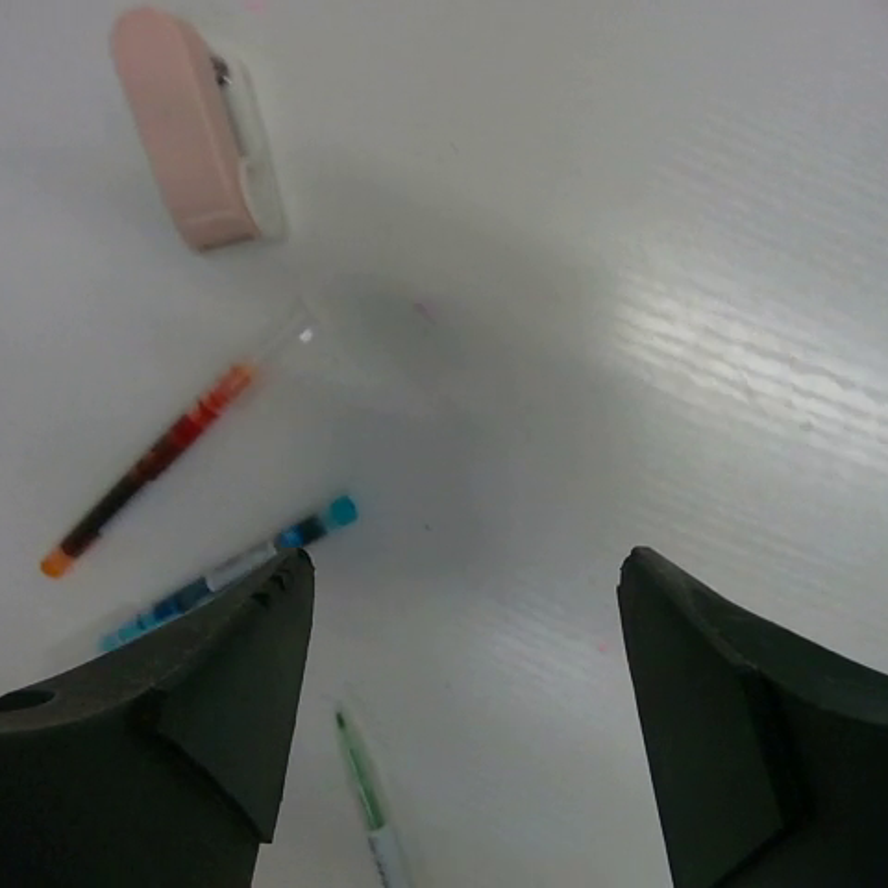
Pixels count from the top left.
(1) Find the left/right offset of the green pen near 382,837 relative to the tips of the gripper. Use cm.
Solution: Left by 3.3 cm
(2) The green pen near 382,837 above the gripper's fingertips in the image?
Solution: No
